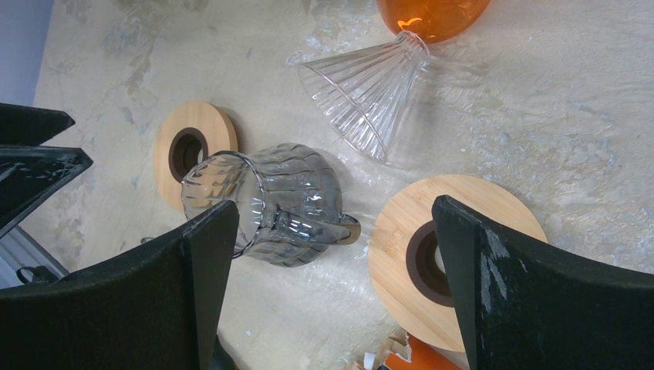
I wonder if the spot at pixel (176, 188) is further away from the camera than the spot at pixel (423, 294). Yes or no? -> Yes.
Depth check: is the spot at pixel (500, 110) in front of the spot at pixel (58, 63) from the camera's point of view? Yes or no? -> Yes.
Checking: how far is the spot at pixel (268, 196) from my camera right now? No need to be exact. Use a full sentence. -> The estimated depth of the spot at pixel (268, 196) from the camera is 220 millimeters.
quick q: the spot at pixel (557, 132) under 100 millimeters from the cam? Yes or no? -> No.
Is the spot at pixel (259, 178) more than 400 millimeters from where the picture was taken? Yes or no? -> No.
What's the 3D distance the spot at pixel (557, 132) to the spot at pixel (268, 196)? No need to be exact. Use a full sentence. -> Taking depth into account, the spot at pixel (557, 132) and the spot at pixel (268, 196) are 199 millimeters apart.
